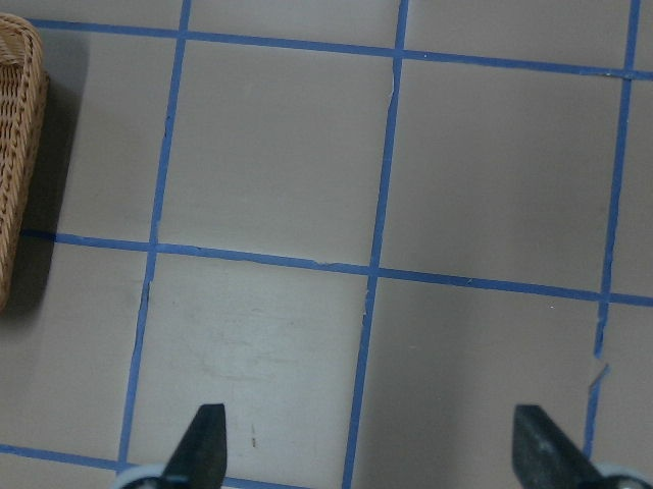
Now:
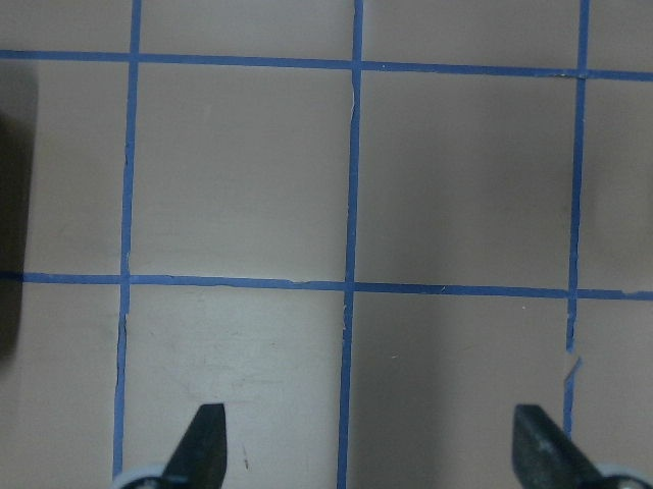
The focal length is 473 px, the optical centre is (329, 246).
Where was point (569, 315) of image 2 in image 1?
[600, 319]
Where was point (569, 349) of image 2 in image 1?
[597, 355]
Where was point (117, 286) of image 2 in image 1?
[145, 253]
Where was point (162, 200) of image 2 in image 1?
[196, 172]
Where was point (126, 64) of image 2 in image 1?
[173, 40]
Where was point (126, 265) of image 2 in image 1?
[155, 233]
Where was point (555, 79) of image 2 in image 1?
[598, 79]
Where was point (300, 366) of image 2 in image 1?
[317, 348]
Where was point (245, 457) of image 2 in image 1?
[253, 436]
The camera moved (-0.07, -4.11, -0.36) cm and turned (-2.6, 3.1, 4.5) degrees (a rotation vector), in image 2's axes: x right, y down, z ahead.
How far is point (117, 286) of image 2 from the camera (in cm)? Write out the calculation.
Same point in image 1: (145, 253)
Lens distortion: small
Without the rotation = (145, 253) rotated by (2.6, -3.1, -4.5) degrees = (115, 247)
Parallax in y = 247 - 286 = -39 px
Pixels from centre = 247 - 246 = 1 px
Depth = (focal length * move down - pixels from centre * move ahead) / parallax = (473 * (-4.11) - 1 * (-0.36)) / (-39) = (-1944.03 - (-0.36)) / (-39) = -1943.67 / (-39) = 49.8 cm
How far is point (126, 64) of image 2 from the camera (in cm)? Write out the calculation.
Same point in image 1: (173, 40)
Lens distortion: small
Without the rotation = (173, 40) rotated by (2.6, -3.1, -4.5) degrees = (123, 24)
Parallax in y = 24 - 64 = -40 px
Pixels from centre = 24 - 246 = -222 px
Depth = (focal length * move down - pixels from centre * move ahead) / parallax = (473 * (-4.11) - (-222) * (-0.36)) / (-40) = (-1944.03 - 79.92) / (-40) = -2023.95 / (-40) = 50.6 cm
